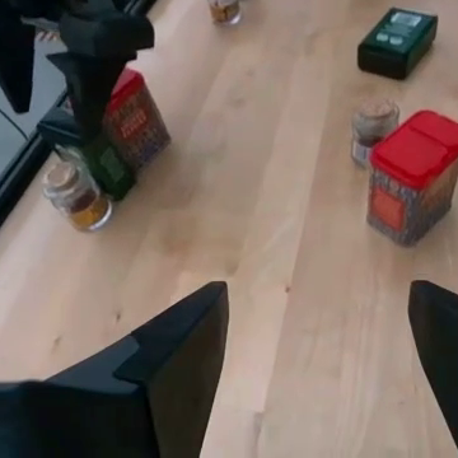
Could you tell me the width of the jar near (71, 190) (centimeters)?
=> Around 3.8 centimeters
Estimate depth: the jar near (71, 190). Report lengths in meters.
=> Around 0.351 meters
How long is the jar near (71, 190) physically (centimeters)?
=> Around 6.5 centimeters
